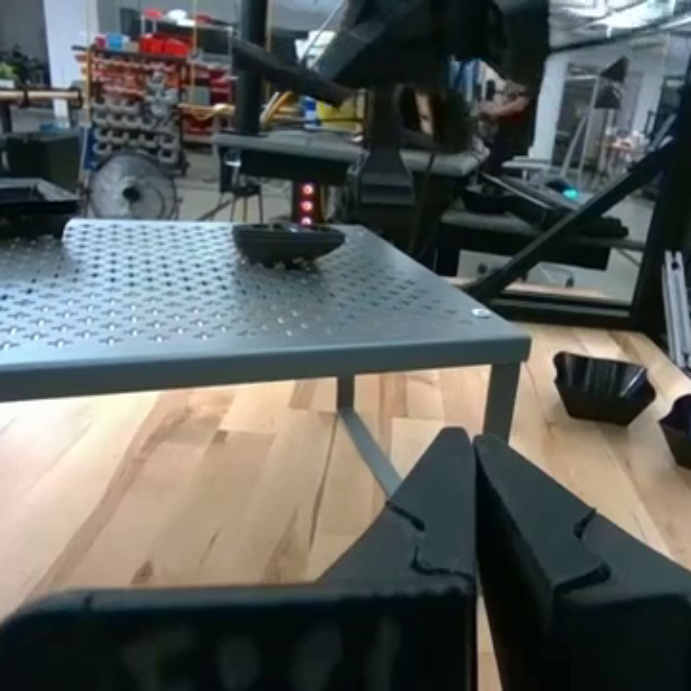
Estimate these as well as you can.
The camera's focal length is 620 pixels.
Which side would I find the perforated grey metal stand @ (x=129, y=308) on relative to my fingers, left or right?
Left

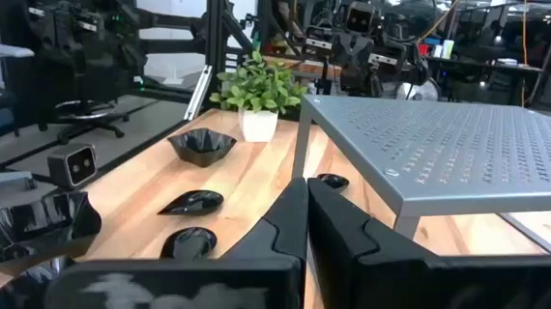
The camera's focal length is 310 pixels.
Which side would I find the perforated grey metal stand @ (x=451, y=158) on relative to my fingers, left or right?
Right

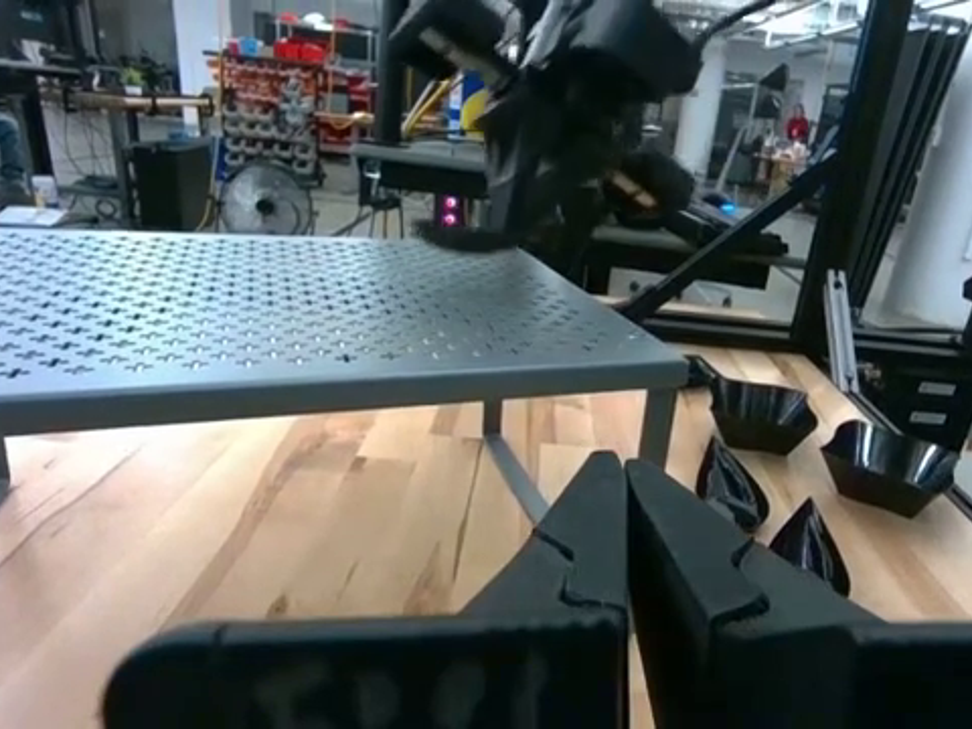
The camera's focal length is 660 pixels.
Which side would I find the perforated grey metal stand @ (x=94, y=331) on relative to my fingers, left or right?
Left

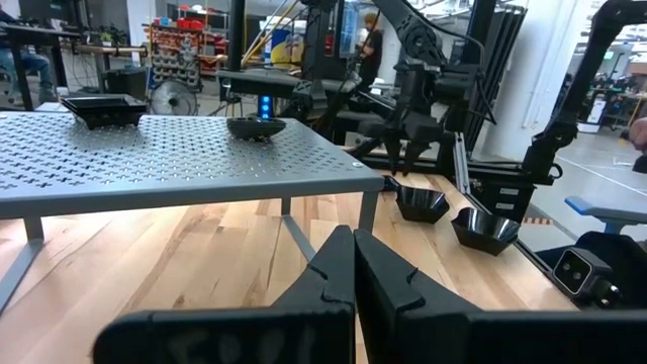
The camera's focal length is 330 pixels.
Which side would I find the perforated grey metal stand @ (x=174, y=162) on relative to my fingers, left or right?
Left

